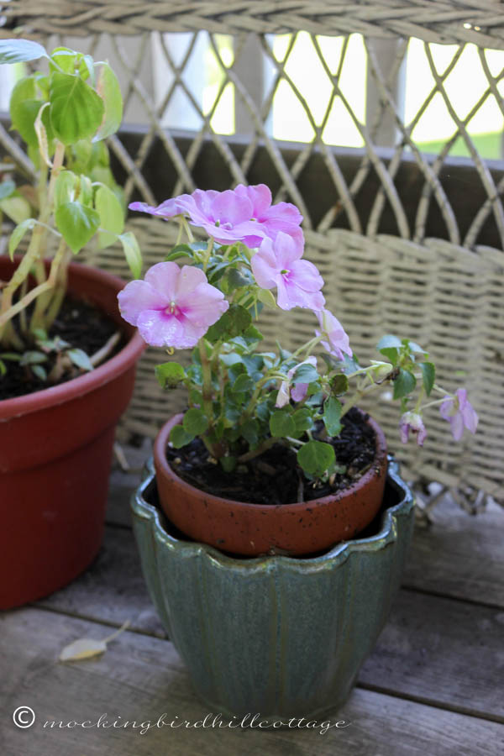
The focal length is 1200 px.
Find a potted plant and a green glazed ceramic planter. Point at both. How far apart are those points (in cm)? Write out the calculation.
Potted plant: pixel (270, 466), depth: about 60.4 cm
Green glazed ceramic planter: pixel (273, 608), depth: about 56.7 cm
Difference across the image: about 6.5 cm
Depth difference = 60.4 - 56.7 = 3.7 cm
Distance = sqrt(difference across the image^2 + depth difference^2) = sqrt(6.5^2 + 3.7^2) = 7.5 cm
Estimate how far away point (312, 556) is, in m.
0.580
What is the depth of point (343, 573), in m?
0.567
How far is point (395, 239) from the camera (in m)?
0.696
